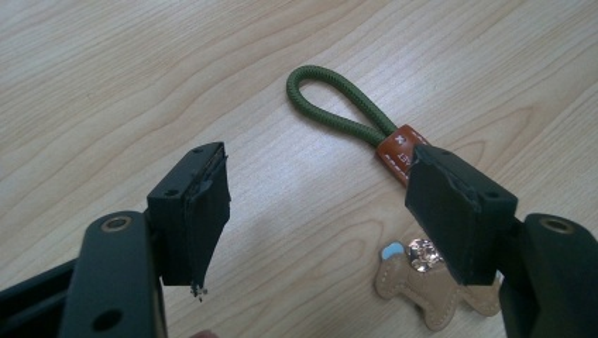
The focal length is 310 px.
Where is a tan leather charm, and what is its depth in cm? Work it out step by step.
Position in the image: (430, 288)
Edge pixels: (378, 273), (492, 315)
Size in the image = sqrt((492 - 378)**2 + (315 - 273)**2) = 121 px
True size ~ 5.6 cm
Distance from the camera = focal length * true size / size in the image = 310 * 5.6 / 121 = 14.3 cm
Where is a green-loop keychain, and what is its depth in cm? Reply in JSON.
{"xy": [392, 140], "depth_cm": 15.9}
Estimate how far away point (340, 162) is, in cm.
16.8
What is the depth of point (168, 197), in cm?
7.1
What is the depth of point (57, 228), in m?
0.151
